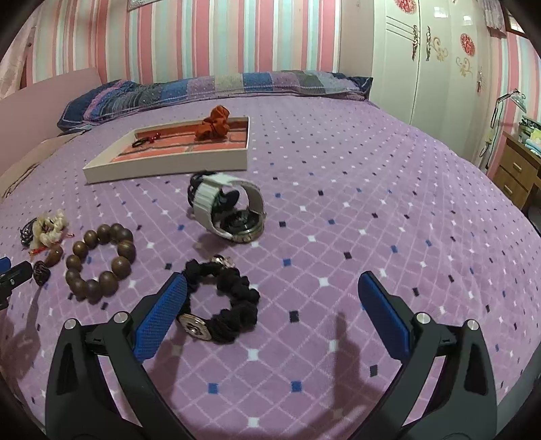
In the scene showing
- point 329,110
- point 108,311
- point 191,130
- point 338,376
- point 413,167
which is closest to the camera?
point 338,376

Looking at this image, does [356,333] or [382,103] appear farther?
[382,103]

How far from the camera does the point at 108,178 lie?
11.53 inches

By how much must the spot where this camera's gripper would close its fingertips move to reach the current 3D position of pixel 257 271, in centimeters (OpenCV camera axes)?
(-1.1, 0.9, 3.5)

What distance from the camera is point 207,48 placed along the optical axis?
1.267 m

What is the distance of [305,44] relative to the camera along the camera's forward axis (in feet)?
4.283

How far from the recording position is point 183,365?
103 millimetres

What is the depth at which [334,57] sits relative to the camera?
1379 mm

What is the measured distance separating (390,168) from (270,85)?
979mm

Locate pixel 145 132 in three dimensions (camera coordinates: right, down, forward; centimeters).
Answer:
(-33.9, -22.6, 46.5)

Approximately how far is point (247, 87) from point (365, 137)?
32.82 inches

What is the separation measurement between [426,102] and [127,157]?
1794 millimetres

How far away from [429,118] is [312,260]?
173.7 cm

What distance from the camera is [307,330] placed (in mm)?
123

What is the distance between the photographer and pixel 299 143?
16.16 inches

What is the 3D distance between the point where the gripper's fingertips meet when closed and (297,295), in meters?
0.032

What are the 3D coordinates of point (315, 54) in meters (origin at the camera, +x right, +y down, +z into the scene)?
(0.394, -1.375, 1.367)

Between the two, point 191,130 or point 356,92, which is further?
point 356,92

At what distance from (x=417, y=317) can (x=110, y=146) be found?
562 millimetres

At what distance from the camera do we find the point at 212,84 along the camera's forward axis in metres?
0.987

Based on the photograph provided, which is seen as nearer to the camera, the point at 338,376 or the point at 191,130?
the point at 338,376

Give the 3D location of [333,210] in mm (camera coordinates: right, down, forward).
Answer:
(71, -6, 226)

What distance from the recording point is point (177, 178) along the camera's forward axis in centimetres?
28.9

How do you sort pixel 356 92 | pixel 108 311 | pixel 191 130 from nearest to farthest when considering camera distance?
pixel 108 311, pixel 191 130, pixel 356 92

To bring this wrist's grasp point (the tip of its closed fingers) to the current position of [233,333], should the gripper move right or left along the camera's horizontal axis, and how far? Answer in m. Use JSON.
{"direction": "left", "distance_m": 0.024}

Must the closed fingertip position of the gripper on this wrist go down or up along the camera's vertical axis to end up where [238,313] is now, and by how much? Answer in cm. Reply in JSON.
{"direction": "down", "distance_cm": 2.3}

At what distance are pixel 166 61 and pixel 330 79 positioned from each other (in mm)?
1377
